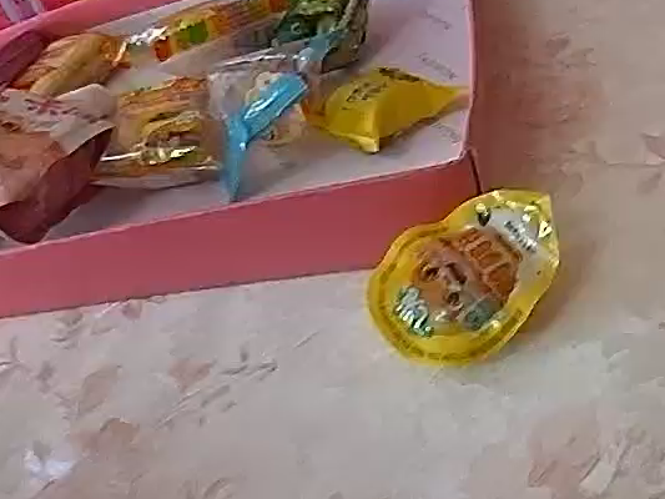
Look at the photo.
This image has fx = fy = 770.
Q: Across the image, toward the pink tray near (333,211), which way does the round yellow snack pack near (458,285) need to go? Left or right?
A: Left
Q: Robot gripper fingers open to 6.1 cm: is the round yellow snack pack near (458,285) narrow enough to fit between them? Yes or no?
A: Yes
